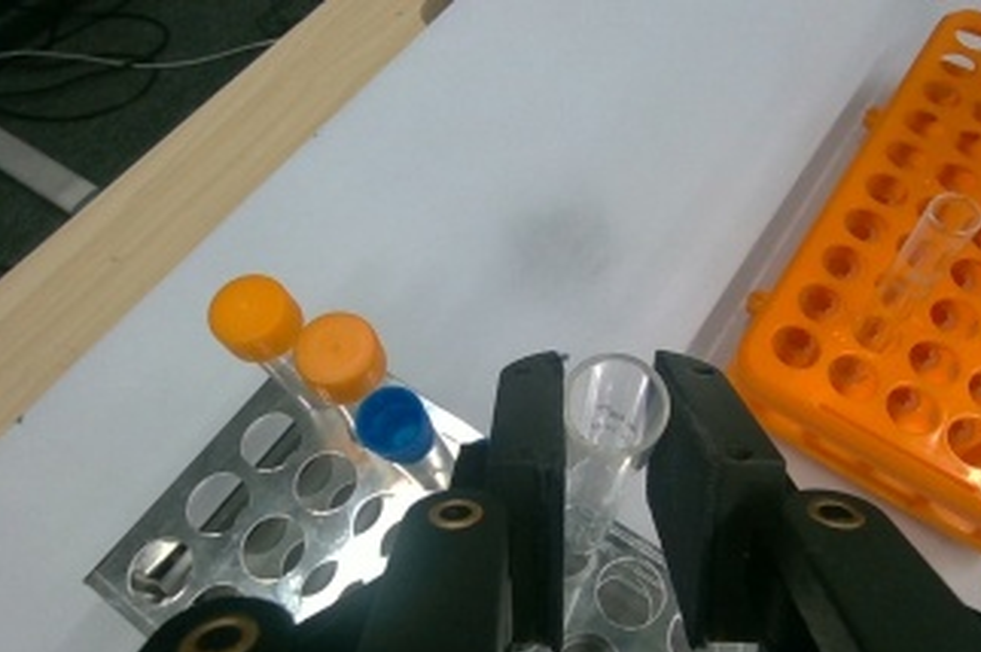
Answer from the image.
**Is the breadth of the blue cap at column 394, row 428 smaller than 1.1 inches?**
Yes

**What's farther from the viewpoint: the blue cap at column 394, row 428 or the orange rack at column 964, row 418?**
The orange rack

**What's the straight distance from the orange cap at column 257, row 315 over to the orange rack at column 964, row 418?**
9.1 inches

